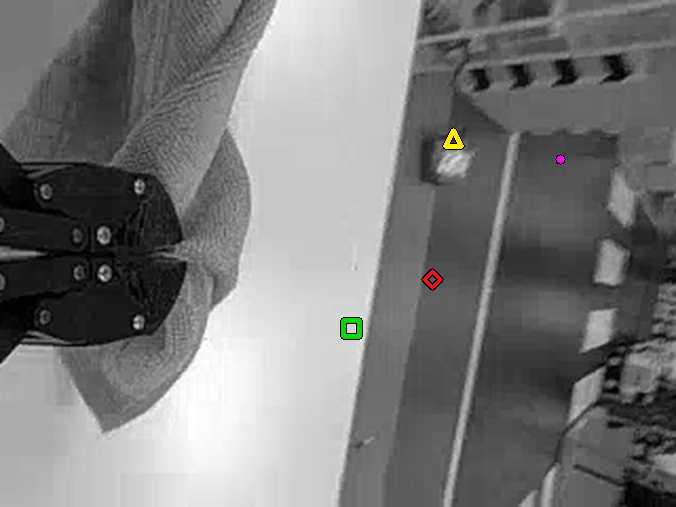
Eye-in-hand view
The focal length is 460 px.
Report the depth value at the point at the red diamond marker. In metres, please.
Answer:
2.49 m
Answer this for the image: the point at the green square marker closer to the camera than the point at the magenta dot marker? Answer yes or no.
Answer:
Yes
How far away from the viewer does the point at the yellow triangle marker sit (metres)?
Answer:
2.17 m
